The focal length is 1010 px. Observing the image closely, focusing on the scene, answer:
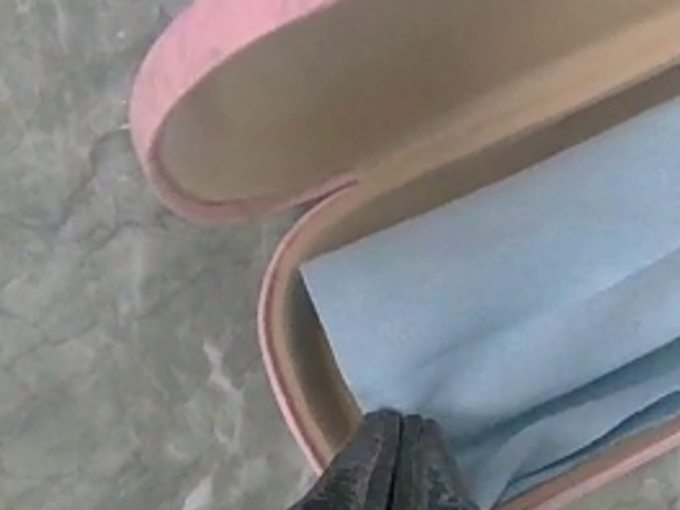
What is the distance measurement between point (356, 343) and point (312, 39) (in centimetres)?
4.9

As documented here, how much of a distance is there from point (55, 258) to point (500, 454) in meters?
0.081

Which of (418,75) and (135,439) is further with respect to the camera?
(135,439)

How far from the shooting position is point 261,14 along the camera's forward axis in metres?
0.112

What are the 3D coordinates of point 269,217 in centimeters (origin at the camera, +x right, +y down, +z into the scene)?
(-1.2, -0.6, 17.6)

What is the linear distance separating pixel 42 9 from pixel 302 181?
5.3 cm

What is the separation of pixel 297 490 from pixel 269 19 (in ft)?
0.316

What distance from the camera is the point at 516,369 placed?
147 mm

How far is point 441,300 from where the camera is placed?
14.9 cm

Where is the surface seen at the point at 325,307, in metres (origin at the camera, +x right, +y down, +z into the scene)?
(-0.002, 0.008, 0.153)

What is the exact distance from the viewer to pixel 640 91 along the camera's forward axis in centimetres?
16.3

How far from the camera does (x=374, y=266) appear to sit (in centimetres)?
15.3

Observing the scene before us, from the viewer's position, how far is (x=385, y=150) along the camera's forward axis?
6.30 inches

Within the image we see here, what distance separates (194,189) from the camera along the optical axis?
140mm

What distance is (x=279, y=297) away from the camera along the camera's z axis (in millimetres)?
162

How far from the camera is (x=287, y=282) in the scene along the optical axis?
6.38 inches

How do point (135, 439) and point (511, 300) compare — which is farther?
point (135, 439)

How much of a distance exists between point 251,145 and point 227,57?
0.026 metres

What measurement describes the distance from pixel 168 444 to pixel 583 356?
7.5 centimetres

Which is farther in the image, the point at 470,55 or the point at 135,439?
the point at 135,439

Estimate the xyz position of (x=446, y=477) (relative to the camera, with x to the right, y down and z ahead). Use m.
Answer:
(0.012, 0.026, 0.114)
